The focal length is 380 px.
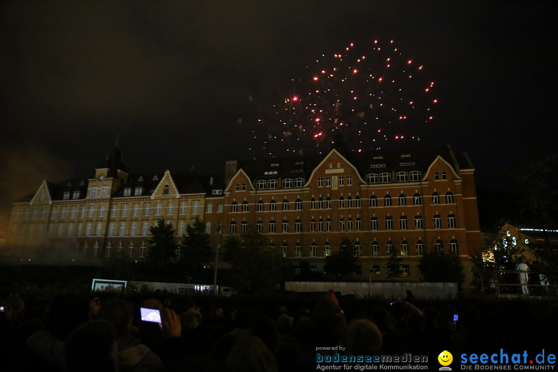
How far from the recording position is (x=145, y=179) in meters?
71.7

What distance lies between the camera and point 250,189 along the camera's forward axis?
59844 millimetres

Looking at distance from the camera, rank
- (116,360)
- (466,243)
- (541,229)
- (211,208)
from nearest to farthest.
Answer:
(116,360), (541,229), (466,243), (211,208)

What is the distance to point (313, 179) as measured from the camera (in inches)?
2240

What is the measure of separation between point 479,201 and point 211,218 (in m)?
51.1

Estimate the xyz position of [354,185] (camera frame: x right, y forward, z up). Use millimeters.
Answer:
(11022, 54844, 38)

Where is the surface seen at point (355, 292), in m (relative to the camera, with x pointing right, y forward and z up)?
(7.75, 38.28, -10.79)

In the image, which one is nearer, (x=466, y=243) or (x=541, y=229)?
(x=541, y=229)

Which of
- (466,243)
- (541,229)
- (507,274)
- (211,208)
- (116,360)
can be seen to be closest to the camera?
(116,360)

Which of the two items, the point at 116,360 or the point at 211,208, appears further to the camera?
the point at 211,208

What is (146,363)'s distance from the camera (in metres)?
4.02

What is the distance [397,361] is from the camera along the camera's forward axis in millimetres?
4797

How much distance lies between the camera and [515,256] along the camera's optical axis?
21.5 meters

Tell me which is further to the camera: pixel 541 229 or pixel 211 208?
pixel 211 208

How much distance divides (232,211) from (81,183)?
116 ft

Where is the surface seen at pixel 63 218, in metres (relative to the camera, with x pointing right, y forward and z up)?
(-40.52, 70.75, -6.16)

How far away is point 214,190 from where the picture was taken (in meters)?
64.0

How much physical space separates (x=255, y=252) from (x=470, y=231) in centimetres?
2988

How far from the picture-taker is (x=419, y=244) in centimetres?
5044

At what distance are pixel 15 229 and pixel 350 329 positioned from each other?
283 feet

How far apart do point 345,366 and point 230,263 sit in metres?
44.4

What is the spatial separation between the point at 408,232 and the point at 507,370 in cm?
5139

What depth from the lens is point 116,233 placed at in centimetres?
6594
